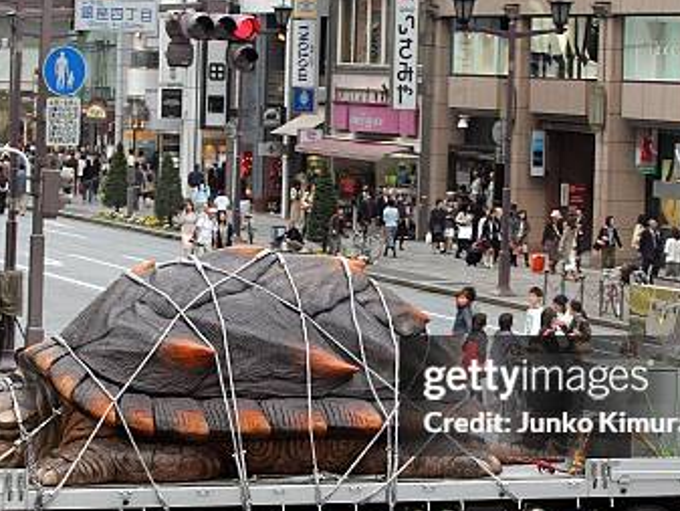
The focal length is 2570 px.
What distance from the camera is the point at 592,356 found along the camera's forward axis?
22.8m

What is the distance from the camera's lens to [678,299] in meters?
23.6

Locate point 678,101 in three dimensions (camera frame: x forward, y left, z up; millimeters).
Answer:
(63561, -8366, 3785)

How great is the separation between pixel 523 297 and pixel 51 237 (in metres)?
21.1

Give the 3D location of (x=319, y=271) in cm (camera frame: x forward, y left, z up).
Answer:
(2244, 18, -14)

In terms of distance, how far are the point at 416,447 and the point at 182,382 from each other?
6.98 ft

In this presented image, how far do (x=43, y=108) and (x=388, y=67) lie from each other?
38.7 metres

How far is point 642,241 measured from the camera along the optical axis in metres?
59.3

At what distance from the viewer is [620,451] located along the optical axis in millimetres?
22680

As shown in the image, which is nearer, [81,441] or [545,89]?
[81,441]

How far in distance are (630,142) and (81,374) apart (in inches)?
1818

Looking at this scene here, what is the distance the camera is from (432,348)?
22.4 metres

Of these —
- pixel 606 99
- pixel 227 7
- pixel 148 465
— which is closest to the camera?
pixel 148 465

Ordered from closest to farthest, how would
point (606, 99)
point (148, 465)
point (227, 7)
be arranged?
point (148, 465), point (227, 7), point (606, 99)

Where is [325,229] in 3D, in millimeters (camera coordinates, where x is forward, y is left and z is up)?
(68640, 378, 701)

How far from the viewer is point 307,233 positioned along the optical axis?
69.3m

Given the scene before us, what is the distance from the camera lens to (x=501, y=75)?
241 ft

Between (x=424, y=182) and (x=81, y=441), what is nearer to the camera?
(x=81, y=441)

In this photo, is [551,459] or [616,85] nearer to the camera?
[551,459]

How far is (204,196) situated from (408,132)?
6.60 m

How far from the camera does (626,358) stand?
23.0 meters

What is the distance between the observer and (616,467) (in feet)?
73.5

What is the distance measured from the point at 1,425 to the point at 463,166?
5559cm
